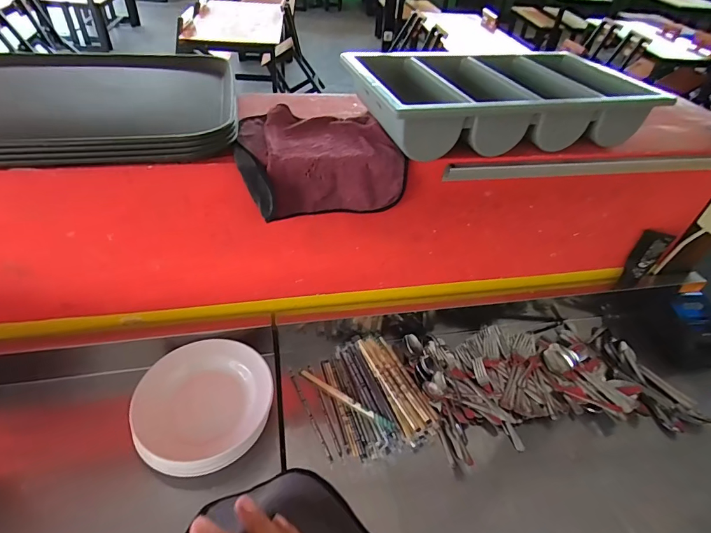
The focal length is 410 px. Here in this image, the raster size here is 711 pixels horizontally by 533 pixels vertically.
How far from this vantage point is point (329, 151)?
64.2 cm

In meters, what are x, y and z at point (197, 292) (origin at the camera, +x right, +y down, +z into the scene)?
(-0.294, 0.048, 0.767)

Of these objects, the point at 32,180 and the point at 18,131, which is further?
the point at 18,131

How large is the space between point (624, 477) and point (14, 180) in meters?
1.13

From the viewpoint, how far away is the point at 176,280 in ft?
2.44

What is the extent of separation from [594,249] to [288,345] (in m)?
0.70

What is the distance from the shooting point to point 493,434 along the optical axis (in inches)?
30.51

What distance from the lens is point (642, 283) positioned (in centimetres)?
97.7

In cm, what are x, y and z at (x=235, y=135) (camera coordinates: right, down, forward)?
(-18.1, -19.8, 62.4)

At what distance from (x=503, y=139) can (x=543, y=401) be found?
504 mm

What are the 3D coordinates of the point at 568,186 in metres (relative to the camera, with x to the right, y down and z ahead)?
(0.370, -0.139, 0.719)

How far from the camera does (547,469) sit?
0.76m

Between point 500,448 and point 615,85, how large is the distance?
70.6 cm

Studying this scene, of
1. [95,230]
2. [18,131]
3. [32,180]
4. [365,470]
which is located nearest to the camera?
[32,180]

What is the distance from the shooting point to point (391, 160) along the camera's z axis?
25.44 inches

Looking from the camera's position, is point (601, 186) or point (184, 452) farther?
point (601, 186)

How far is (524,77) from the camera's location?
0.84m

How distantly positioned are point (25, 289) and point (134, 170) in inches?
12.48

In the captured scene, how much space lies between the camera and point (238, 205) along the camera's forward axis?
25.97 inches

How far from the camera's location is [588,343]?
924 millimetres

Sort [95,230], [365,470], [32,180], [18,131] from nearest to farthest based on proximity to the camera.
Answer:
[32,180]
[95,230]
[365,470]
[18,131]

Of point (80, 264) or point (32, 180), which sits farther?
point (80, 264)

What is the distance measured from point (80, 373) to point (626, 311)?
48.61 inches
